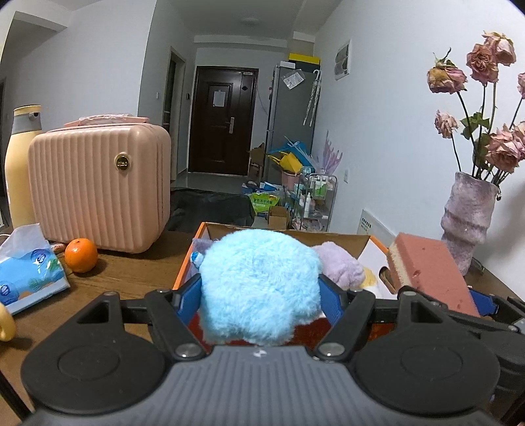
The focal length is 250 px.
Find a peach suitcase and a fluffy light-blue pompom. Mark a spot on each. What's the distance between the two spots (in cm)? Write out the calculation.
Peach suitcase: pixel (99, 181), depth ≈ 34.3 cm
Fluffy light-blue pompom: pixel (259, 275), depth ≈ 13.4 cm
Gap in the image plane ≈ 28.6 cm
Depth gap = 34.3 − 13.4 = 20.9 cm
Straight-line distance = √(gap in the image plane² + depth gap²) = √(28.6² + 20.9²) = 35.4 cm
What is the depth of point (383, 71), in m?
1.148
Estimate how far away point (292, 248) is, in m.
0.149
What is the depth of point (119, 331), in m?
0.060
